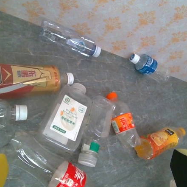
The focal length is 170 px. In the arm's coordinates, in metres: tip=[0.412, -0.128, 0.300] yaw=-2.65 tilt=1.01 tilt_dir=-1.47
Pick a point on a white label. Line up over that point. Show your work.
White label: pixel (64, 118)
Spot straight below the gripper: (12, 170)
Gap right in the picture ≈ 0.078 m
Gap up in the picture ≈ 0.101 m
Picture right, in the arm's axes = (cos(yaw), sin(yaw)) = (cos(-2.65), sin(-2.65)) = (-0.882, -0.472)
Picture up, in the arm's axes = (-sin(yaw), cos(yaw)) = (0.472, -0.882)
Move = gap right * picture right + gap up * picture up = 0.078 * (-0.882, -0.472) + 0.101 * (0.472, -0.882) = (-0.021, -0.126) m
Goal = tip + move = (0.412, -0.128) + (-0.021, -0.126) = (0.391, -0.254) m
Length of the move = sqrt((-0.021)^2 + (-0.126)^2) = 0.128 m
Lined up already (within 0.02 m)? 0.128 >= 0.02, so no
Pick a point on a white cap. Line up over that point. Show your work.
White cap: pixel (21, 113)
Spot straight below the gripper: (12, 170)
Gap right in the picture ≈ -0.007 m, ignoring height (the point only appears right of the landing spot because of the viewpoint)
Gap up in the picture ≈ 0.101 m
Picture right, in the arm's axes = (cos(yaw), sin(yaw)) = (cos(-2.65), sin(-2.65)) = (-0.882, -0.472)
Picture up, in the arm's axes = (-sin(yaw), cos(yaw)) = (0.472, -0.882)
Move = gap right * picture right + gap up * picture up = -0.007 * (-0.882, -0.472) + 0.101 * (0.472, -0.882) = (0.054, -0.086) m
Goal = tip + move = (0.412, -0.128) + (0.054, -0.086) = (0.466, -0.214) m
Length of the move = sqrt(0.054^2 + (-0.086)^2) = 0.102 m
Lined up already (within 0.02 m)? 0.102 >= 0.02, so no
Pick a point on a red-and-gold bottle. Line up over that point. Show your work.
Red-and-gold bottle: pixel (23, 80)
Spot straight below the gripper: (12, 170)
Gap right in the picture ≈ -0.017 m, ignoring height (the point only appears right of the landing spot because of the viewpoint)
Gap up in the picture ≈ 0.160 m
Picture right, in the arm's axes = (cos(yaw), sin(yaw)) = (cos(-2.65), sin(-2.65)) = (-0.882, -0.472)
Picture up, in the arm's axes = (-sin(yaw), cos(yaw)) = (0.472, -0.882)
Move = gap right * picture right + gap up * picture up = -0.017 * (-0.882, -0.472) + 0.160 * (0.472, -0.882) = (0.091, -0.133) m
Goal = tip + move = (0.412, -0.128) + (0.091, -0.133) = (0.503, -0.261) m
Length of the move = sqrt(0.091^2 + (-0.133)^2) = 0.161 m
Lined up already (within 0.02 m)? 0.161 >= 0.02, so no
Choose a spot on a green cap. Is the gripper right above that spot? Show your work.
Green cap: pixel (94, 147)
Spot straight below the gripper: (12, 170)
Gap right in the picture ≈ 0.153 m
Gap up in the picture ≈ 0.049 m
Picture right, in the arm's axes = (cos(yaw), sin(yaw)) = (cos(-2.65), sin(-2.65)) = (-0.882, -0.472)
Picture up, in the arm's axes = (-sin(yaw), cos(yaw)) = (0.472, -0.882)
Move = gap right * picture right + gap up * picture up = 0.153 * (-0.882, -0.472) + 0.049 * (0.472, -0.882) = (-0.112, -0.115) m
Goal = tip + move = (0.412, -0.128) + (-0.112, -0.115) = (0.300, -0.243) m
Length of the move = sqrt((-0.112)^2 + (-0.115)^2) = 0.161 m
Lined up (within 0.02 m)? 0.161 >= 0.02, so no
